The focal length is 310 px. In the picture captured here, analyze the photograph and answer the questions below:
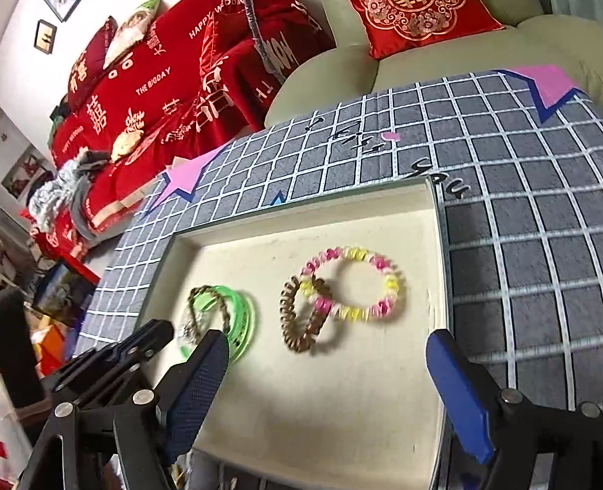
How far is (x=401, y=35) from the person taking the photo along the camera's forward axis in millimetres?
676

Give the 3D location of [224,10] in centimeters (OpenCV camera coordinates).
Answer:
(-38.4, -109.5, 109.6)

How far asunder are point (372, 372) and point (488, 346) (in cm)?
7.7

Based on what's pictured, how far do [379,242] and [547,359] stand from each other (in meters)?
0.15

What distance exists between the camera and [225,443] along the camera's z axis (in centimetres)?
19.6

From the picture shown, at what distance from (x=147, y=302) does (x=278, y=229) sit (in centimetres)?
16.6

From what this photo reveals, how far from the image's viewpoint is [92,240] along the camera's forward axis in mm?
1672

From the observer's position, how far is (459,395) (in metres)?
0.08

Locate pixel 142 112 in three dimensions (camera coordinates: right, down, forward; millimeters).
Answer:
(-970, -796, 1552)

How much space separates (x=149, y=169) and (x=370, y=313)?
4.038ft

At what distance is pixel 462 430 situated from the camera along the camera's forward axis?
68 mm

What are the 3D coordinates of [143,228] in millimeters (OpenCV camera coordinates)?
(-282, -31, 495)

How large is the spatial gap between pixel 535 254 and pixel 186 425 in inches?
8.83

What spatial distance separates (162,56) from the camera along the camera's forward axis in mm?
1314

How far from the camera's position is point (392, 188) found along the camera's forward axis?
0.23 m

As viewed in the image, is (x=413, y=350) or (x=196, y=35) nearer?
(x=413, y=350)

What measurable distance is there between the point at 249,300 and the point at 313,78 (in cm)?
60.4

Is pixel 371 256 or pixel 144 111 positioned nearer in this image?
pixel 371 256

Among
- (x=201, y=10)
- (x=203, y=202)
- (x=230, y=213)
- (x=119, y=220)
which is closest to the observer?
(x=230, y=213)

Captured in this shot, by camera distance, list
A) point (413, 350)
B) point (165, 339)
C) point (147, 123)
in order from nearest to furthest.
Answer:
point (413, 350), point (165, 339), point (147, 123)

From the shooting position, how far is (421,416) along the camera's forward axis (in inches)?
5.94

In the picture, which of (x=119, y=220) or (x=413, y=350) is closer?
(x=413, y=350)

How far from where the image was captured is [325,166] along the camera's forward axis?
13.15 inches
